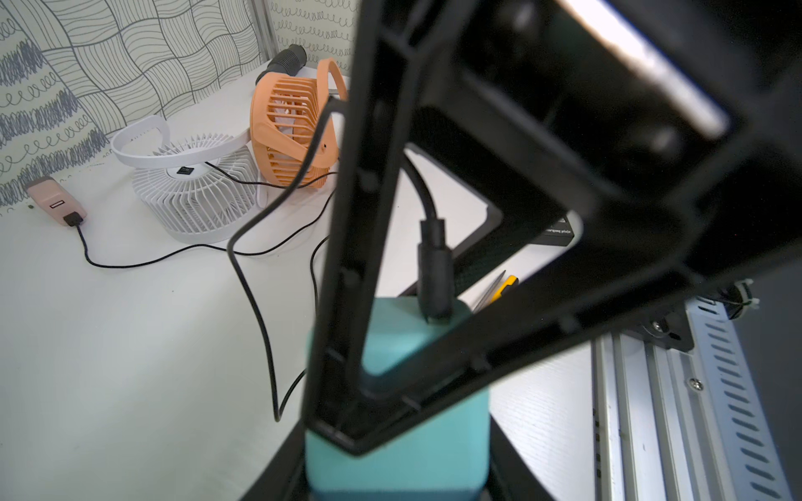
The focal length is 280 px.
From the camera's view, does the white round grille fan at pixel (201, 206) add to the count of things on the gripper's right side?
no
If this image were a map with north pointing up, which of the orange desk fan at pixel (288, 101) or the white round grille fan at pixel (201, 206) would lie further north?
the orange desk fan
